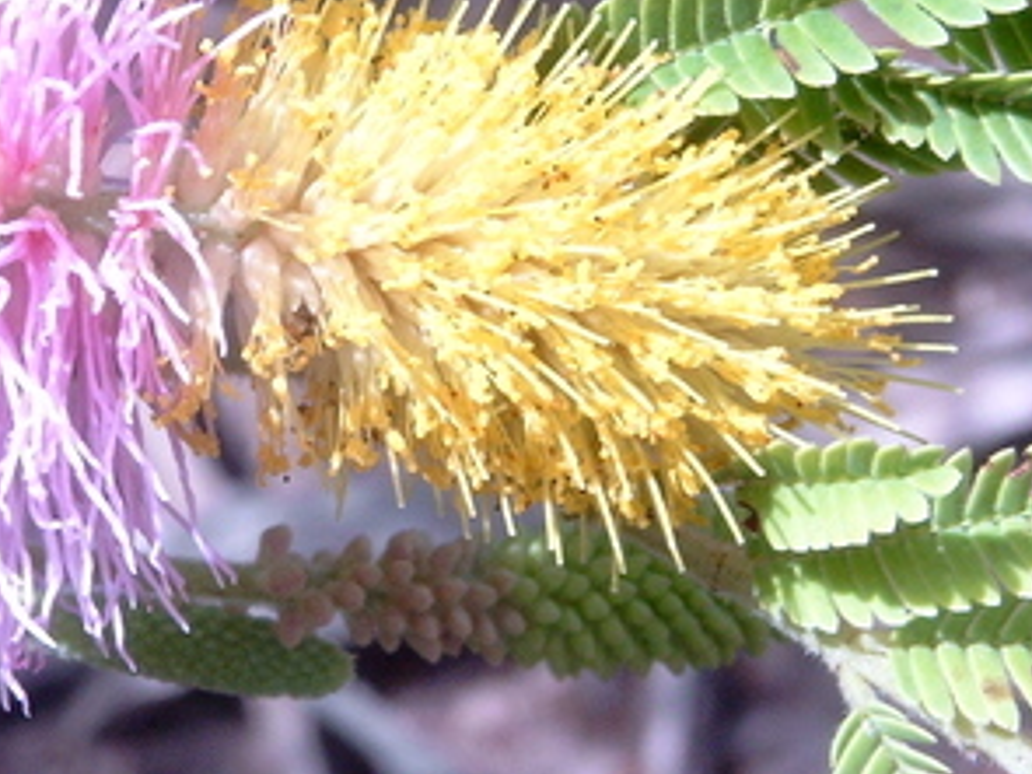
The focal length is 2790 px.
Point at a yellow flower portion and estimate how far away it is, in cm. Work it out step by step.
Pixel: (512, 267)
Edges: (190, 148), (869, 394)
Size in the image = sqrt((869 - 190)^2 + (394 - 148)^2) = 722 px
Physical size ≈ 2.4 cm
Distance = focal length * physical size / size in the image = 2790 * 2.4 / 722 = 9.3 cm
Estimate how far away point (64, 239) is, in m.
0.094
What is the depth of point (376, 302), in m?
0.095
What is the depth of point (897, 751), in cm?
10.0
